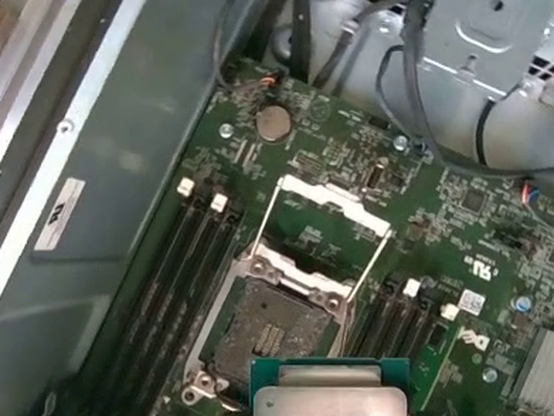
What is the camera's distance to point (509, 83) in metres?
0.24

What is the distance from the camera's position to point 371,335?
0.31m

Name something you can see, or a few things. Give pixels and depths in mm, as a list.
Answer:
- cpu cover (333, 199): 322 mm

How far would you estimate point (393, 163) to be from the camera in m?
0.32

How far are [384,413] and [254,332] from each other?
0.551ft

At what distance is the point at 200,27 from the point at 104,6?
0.10m

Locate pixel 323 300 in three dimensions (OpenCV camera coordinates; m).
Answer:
(0.026, 0.052, 0.314)

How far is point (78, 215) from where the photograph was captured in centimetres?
23.5

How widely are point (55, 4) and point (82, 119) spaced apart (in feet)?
0.73

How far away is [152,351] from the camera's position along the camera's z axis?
319 mm

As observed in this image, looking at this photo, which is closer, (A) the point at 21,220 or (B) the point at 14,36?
(A) the point at 21,220

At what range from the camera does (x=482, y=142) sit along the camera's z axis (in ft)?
1.05

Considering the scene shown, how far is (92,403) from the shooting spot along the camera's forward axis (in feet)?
1.04

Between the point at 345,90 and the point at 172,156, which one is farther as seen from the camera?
the point at 345,90

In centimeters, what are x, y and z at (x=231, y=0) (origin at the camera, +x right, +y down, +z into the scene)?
(-2.3, -10.6, 29.2)

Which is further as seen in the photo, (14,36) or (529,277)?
(14,36)

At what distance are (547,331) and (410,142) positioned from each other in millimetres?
129

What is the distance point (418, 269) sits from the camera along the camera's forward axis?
12.45 inches
